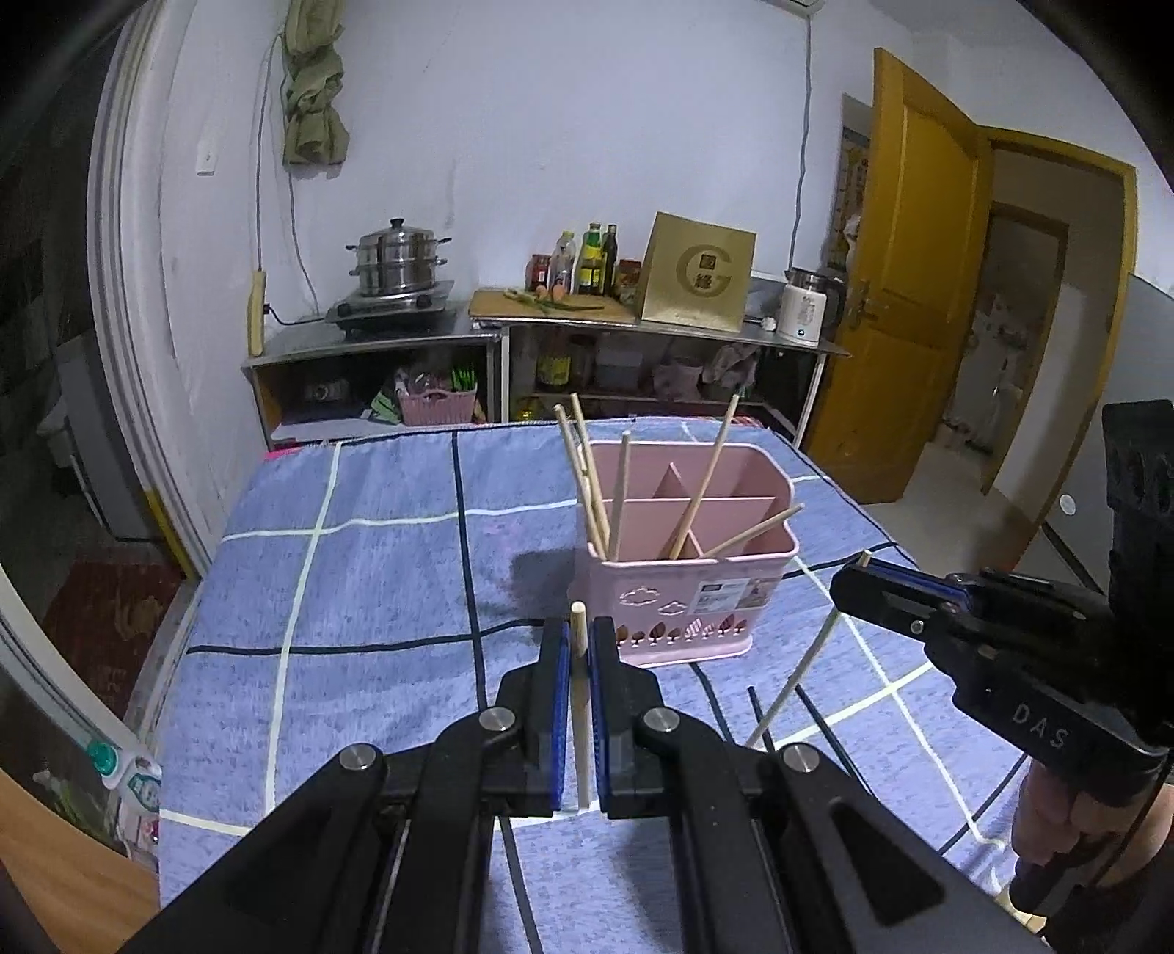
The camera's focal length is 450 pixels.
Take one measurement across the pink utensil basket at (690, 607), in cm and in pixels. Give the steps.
Physical size: about 16.8 cm
Opposite edges: (681, 661), (687, 443)
Size in the image = sqrt((687 - 681)^2 + (661 - 443)^2) = 218 px
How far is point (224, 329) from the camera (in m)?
0.794
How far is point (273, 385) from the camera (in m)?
1.066
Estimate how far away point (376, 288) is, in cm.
105.4
